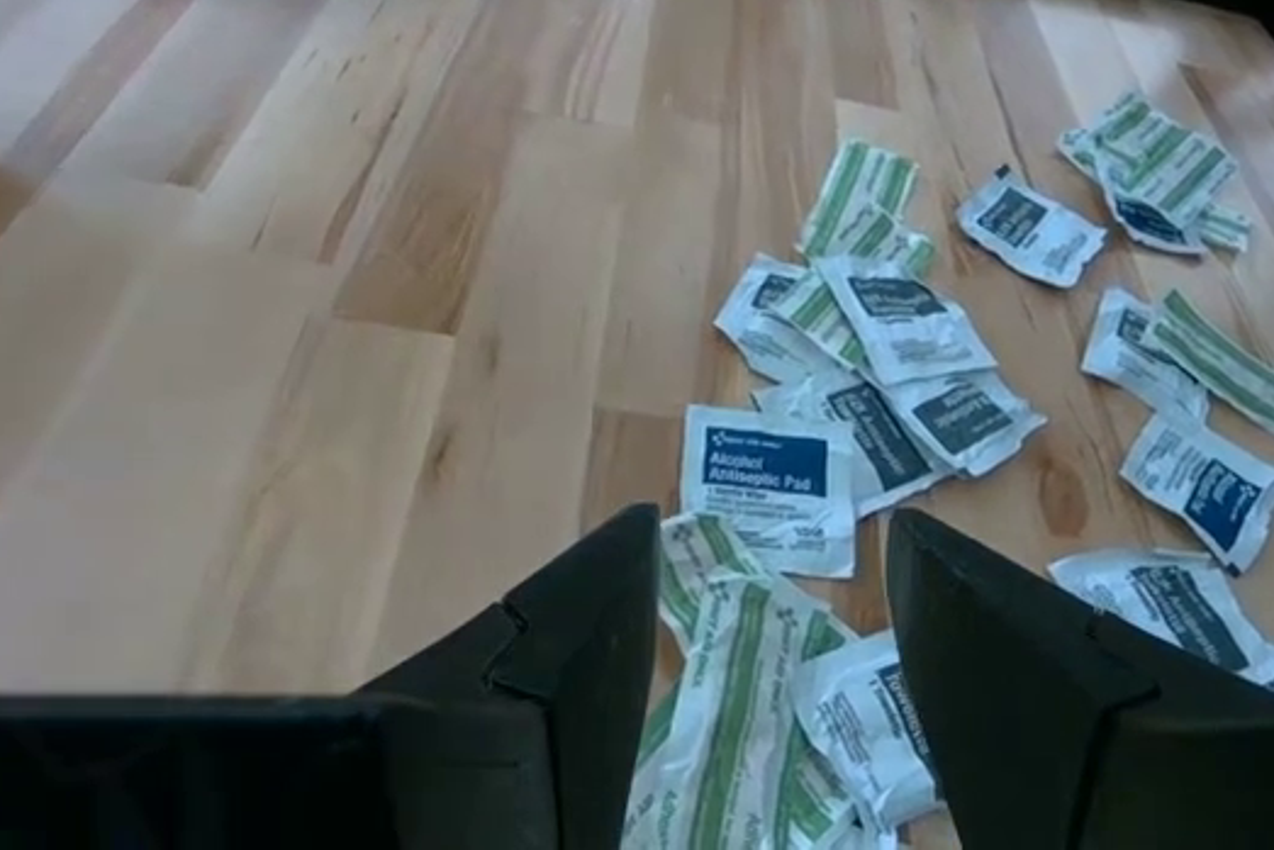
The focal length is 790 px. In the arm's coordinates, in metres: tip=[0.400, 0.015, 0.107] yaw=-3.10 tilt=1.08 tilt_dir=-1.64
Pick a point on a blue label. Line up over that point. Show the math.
Blue label: pixel (766, 461)
Where the gripper would land: (678, 768)
Offset right in the picture ≈ 0.024 m
Offset up in the picture ≈ 0.088 m
Picture right, in the arm's axes = (cos(yaw), sin(yaw)) = (cos(-3.10), sin(-3.10)) = (-0.999, -0.042)
Picture up, in the arm's axes = (-sin(yaw), cos(yaw)) = (0.042, -0.999)
Move = offset right × picture right + offset up × picture up = 0.024 × (-0.999, -0.042) + 0.088 × (0.042, -0.999) = (-0.020, -0.089) m
New position = tip + move = (0.400, 0.015) + (-0.020, -0.089) = (0.380, -0.074) m
Length of the move = √((-0.020)² + (-0.089)²) = 0.091 m
Lined up before the move (within 0.02 m)? 0.091 ≥ 0.02, so no
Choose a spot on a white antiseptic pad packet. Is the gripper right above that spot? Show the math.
White antiseptic pad packet: pixel (1187, 468)
Where the gripper would land: (678, 768)
Offset right in the picture ≈ 0.176 m
Offset up in the picture ≈ 0.108 m
Picture right, in the arm's axes = (cos(yaw), sin(yaw)) = (cos(-3.10), sin(-3.10)) = (-0.999, -0.042)
Picture up, in the arm's axes = (-sin(yaw), cos(yaw)) = (0.042, -0.999)
Move = offset right × picture right + offset up × picture up = 0.176 × (-0.999, -0.042) + 0.108 × (0.042, -0.999) = (-0.171, -0.115) m
New position = tip + move = (0.400, 0.015) + (-0.171, -0.115) = (0.229, -0.100) m
Length of the move = √((-0.171)² + (-0.115)²) = 0.206 m
Lined up (within 0.02 m)? 0.206 ≥ 0.02, so no
